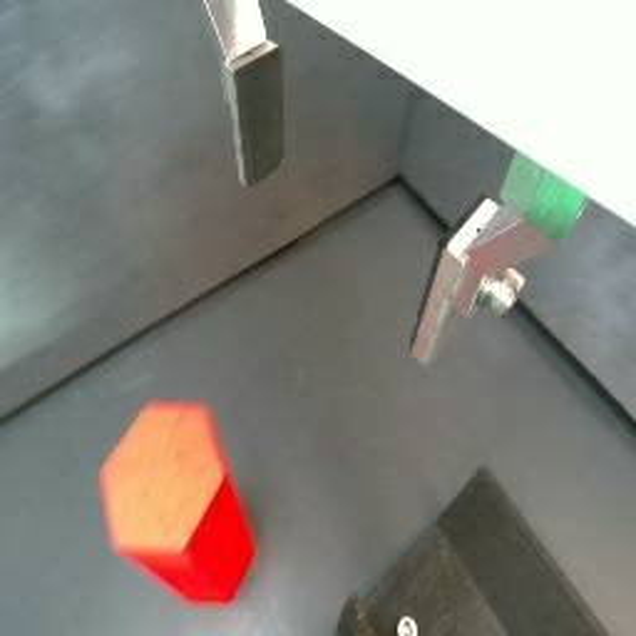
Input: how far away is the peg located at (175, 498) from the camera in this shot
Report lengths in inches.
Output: 6.0
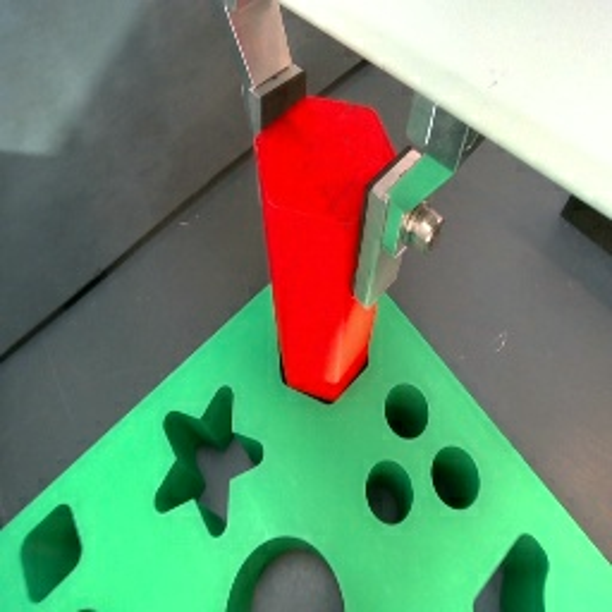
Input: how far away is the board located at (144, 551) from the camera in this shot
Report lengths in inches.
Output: 6.9
